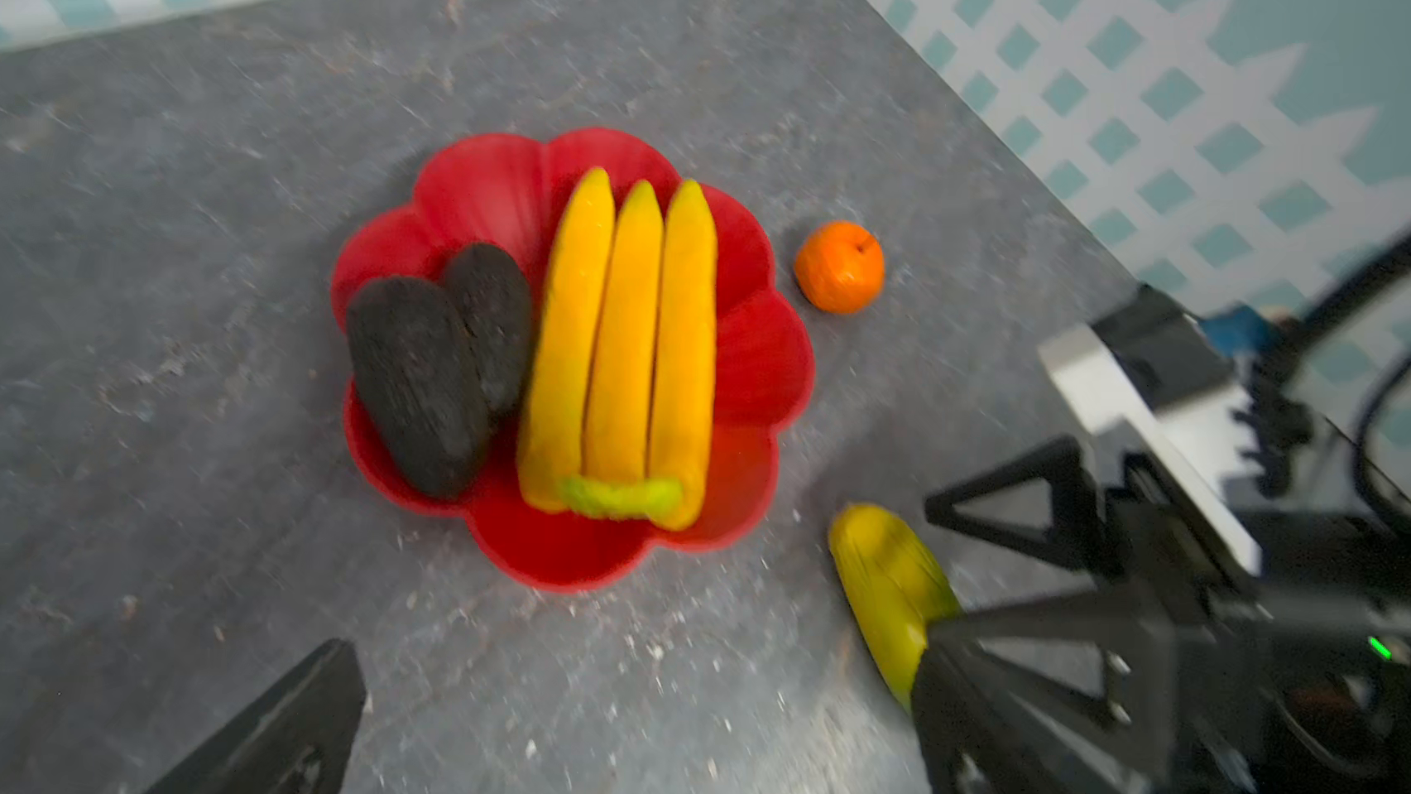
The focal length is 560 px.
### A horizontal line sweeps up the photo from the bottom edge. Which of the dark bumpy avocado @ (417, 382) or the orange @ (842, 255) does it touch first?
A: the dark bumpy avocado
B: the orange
A

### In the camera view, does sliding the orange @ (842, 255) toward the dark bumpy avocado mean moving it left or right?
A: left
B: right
A

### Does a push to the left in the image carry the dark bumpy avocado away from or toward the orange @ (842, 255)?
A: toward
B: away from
B

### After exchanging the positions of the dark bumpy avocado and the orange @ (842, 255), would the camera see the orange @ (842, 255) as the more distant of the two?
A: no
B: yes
A

